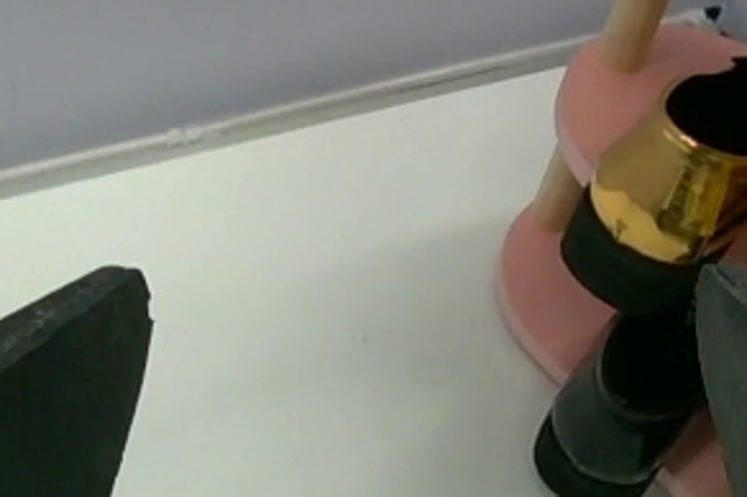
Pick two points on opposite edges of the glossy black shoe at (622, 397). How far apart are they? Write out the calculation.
Physical size ≈ 6.8 cm
Edge pixels: (581, 369), (678, 436)
Size in pixels = √((678 - 581)² + (436 - 369)²) = 118 px
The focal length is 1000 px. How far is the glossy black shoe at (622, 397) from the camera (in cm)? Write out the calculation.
Distance = focal length × physical size / size in pixels = 1000 × 6.8 / 118 = 57.6 cm
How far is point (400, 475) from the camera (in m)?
0.61
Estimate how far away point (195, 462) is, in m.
0.59
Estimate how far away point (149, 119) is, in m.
0.74
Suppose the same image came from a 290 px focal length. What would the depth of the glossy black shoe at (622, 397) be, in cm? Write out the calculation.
Distance = focal length × physical size / size in pixels = 290 × 6.8 / 118 = 16.7 cm
